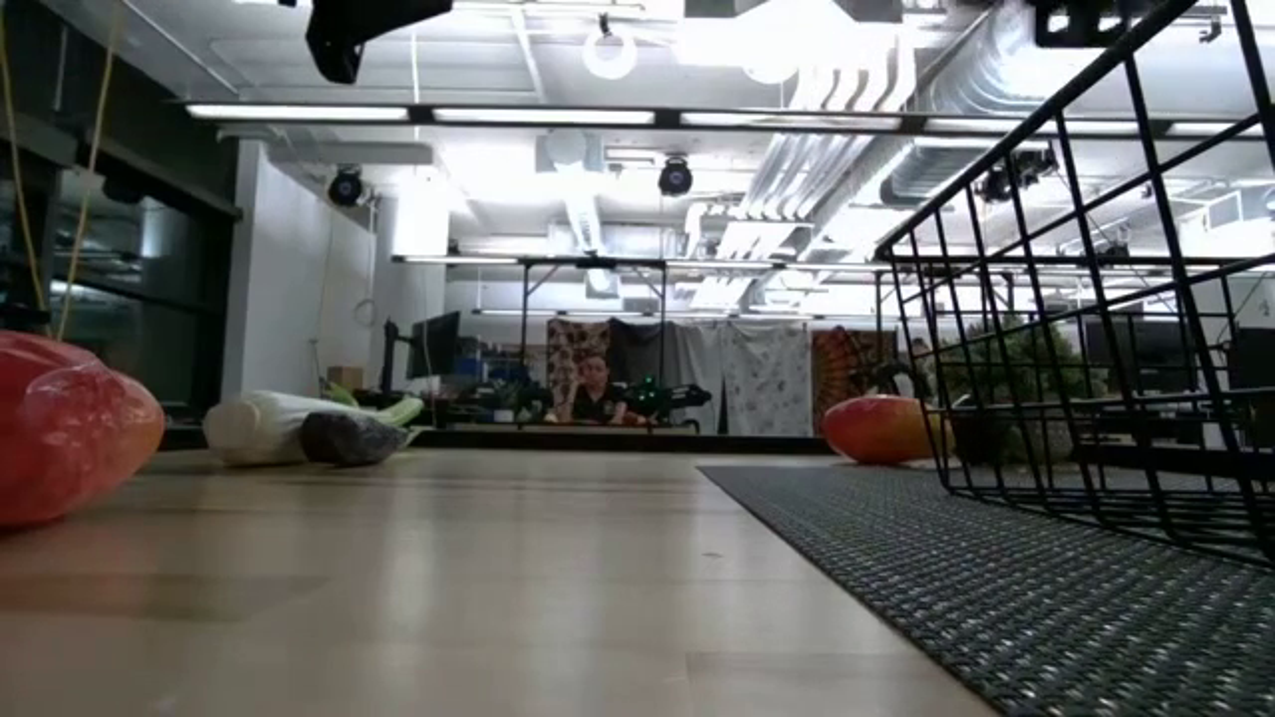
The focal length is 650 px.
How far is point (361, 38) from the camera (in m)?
0.45
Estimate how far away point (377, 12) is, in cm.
44.0
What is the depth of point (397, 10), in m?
0.44
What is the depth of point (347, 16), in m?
0.44
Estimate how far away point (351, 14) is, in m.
0.44
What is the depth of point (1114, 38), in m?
0.38
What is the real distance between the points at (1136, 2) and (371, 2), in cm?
46.6
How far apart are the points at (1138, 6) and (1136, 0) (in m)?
0.003
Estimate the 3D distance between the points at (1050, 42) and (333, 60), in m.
0.48
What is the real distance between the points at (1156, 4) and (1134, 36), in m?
0.02
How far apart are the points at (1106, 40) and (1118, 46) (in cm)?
0.8
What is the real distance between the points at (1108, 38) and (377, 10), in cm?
45.9
